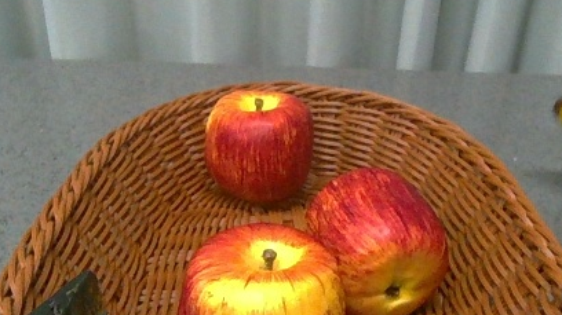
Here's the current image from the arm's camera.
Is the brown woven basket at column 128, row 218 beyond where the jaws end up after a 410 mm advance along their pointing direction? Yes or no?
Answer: no
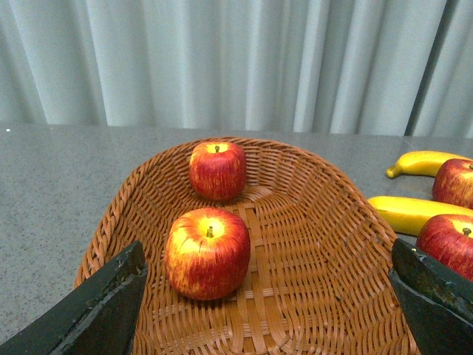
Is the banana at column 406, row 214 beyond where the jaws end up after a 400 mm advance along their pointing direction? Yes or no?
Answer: no
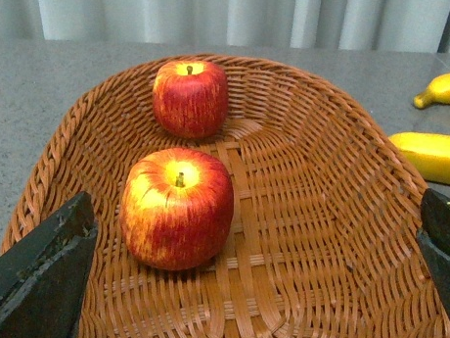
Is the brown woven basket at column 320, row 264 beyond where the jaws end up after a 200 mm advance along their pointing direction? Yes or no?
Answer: no
